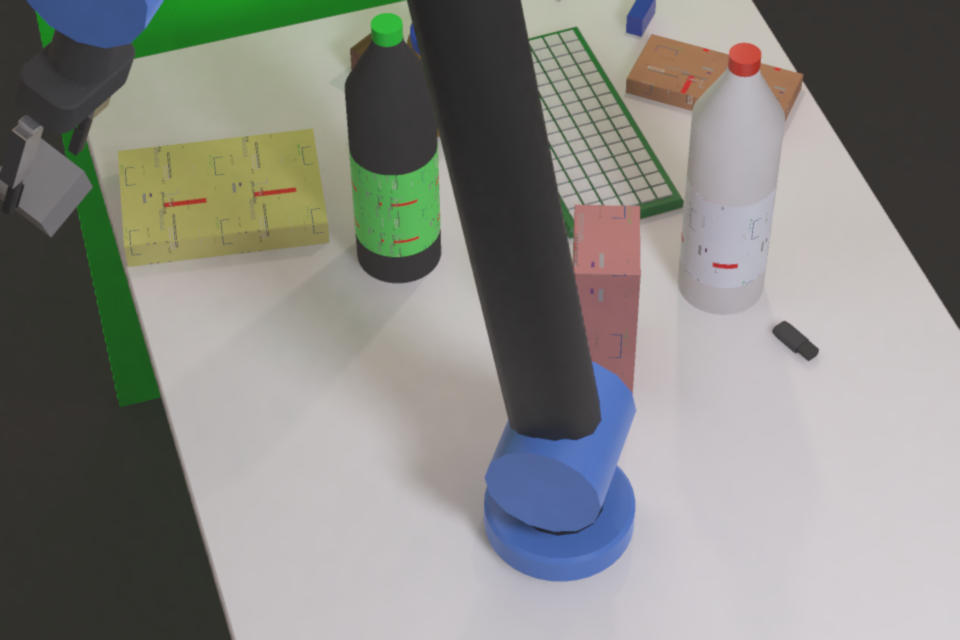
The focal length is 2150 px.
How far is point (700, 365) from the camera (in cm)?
213.9
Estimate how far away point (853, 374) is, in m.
2.13
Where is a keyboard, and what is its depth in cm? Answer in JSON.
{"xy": [594, 133], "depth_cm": 233.8}
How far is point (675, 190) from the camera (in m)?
2.28
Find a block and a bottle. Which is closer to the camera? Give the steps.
Block: at (50, 189), depth ≈ 186.3 cm
Bottle: at (393, 158), depth ≈ 208.3 cm
Depths: 186.3 < 208.3
Closer: block
